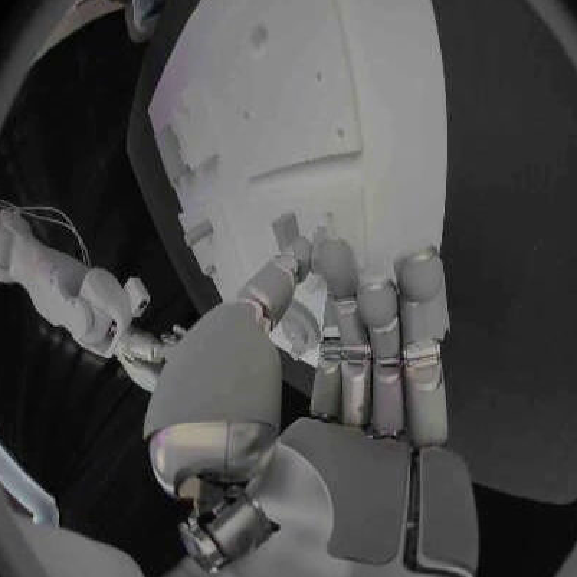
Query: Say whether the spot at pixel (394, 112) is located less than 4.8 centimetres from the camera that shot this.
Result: No.
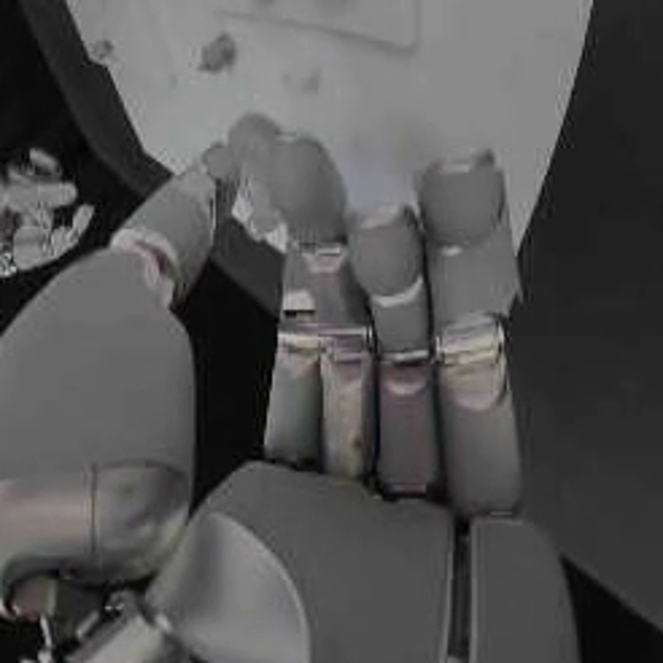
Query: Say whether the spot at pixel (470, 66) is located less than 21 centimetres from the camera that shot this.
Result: Yes.
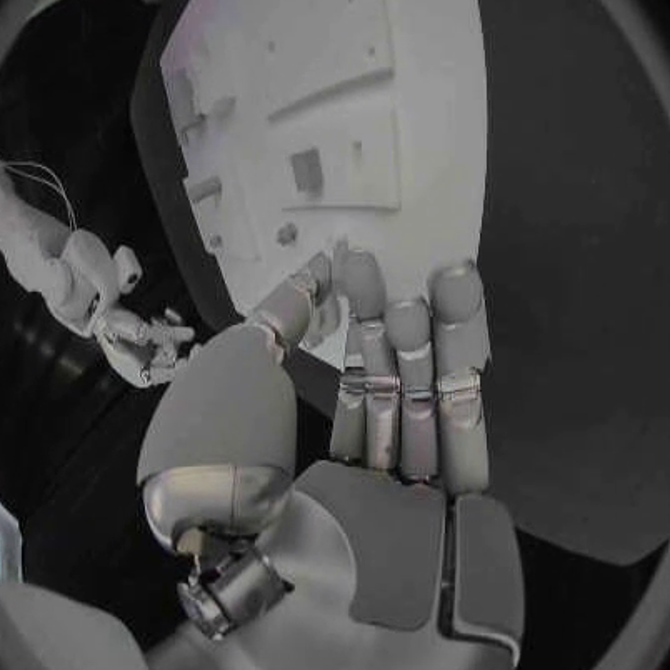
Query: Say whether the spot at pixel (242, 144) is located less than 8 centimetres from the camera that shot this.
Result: No.
